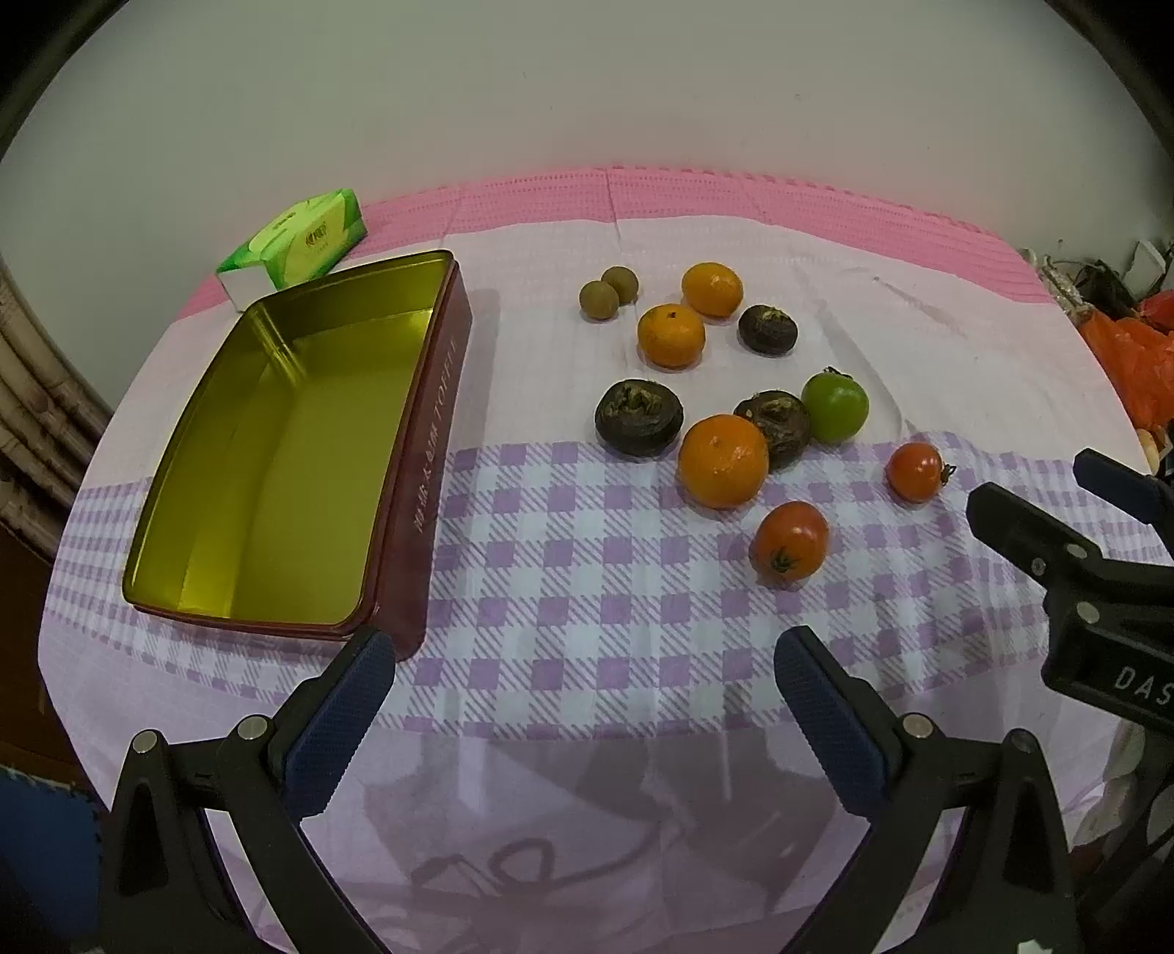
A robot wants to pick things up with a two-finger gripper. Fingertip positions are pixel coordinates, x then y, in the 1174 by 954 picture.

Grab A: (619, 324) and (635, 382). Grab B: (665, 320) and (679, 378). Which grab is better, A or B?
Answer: B

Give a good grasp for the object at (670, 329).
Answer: [[610, 361], [721, 327]]

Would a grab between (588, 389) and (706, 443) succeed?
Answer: No

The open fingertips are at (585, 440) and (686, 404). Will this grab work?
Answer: Yes

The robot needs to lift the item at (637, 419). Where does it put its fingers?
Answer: [[600, 467], [671, 386]]

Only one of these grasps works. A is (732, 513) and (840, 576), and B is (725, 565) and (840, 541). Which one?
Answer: B

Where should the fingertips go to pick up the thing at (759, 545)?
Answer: [[719, 558], [842, 538]]

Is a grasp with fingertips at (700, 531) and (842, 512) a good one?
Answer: No

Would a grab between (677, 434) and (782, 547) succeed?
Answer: No

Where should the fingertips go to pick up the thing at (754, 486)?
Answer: [[643, 487], [789, 472]]

